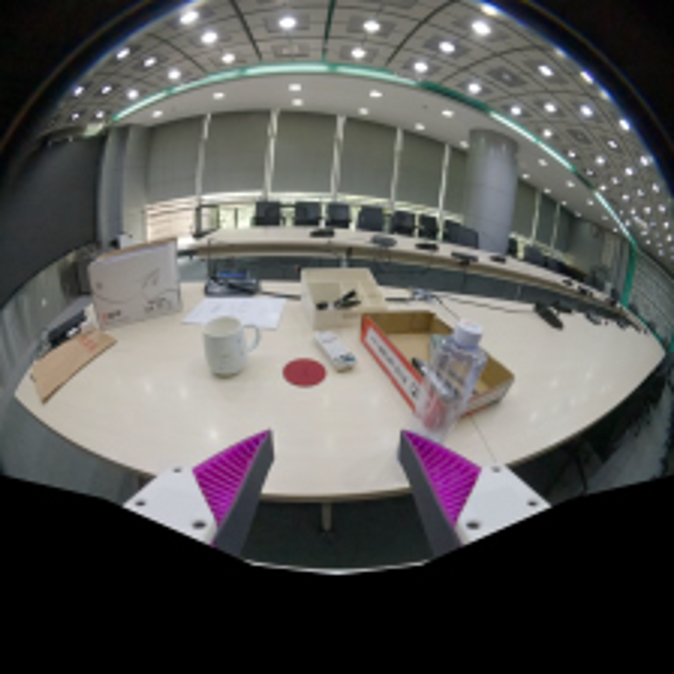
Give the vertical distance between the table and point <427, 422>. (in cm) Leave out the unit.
11.1
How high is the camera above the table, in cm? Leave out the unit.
34.2
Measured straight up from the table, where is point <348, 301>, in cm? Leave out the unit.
8.4
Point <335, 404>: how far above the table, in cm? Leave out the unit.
0.0
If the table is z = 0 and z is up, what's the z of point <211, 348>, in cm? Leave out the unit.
7.1
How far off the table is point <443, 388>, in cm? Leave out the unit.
16.7
